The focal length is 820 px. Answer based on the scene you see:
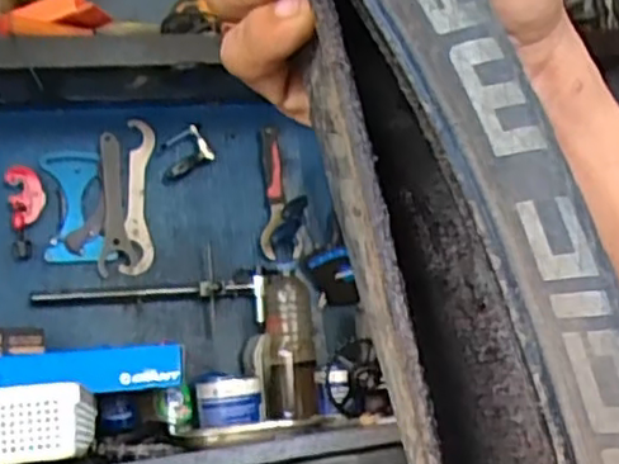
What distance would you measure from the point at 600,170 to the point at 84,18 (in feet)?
3.432

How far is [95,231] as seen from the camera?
1350 mm

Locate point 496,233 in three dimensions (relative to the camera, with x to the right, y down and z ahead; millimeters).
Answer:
(51, 1, 226)

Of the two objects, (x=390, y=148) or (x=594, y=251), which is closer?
(x=594, y=251)

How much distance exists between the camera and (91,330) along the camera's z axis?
1327 mm

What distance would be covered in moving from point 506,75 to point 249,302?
3.929 ft

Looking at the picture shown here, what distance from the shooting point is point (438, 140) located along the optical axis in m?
0.228

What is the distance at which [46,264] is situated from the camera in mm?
1313

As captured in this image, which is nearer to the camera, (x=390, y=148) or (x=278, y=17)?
(x=278, y=17)

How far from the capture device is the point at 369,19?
0.230m

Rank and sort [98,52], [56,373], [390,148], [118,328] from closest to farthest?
[390,148] < [56,373] < [98,52] < [118,328]

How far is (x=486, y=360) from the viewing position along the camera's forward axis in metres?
0.255

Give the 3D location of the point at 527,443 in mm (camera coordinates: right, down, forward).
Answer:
(65, 63, 247)

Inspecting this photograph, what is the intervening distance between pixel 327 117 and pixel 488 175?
1.97 inches

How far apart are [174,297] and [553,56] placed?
115.2 cm

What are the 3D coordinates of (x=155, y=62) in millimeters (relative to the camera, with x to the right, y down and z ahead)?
(-239, -263, 1261)

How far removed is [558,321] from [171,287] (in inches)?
46.85

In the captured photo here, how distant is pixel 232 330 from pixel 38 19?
584mm

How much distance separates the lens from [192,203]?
138.5 centimetres

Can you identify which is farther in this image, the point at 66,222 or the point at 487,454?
the point at 66,222

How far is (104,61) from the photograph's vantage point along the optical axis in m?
1.216

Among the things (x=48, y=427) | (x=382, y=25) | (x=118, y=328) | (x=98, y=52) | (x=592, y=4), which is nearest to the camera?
(x=382, y=25)

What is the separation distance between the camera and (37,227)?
1.312 m
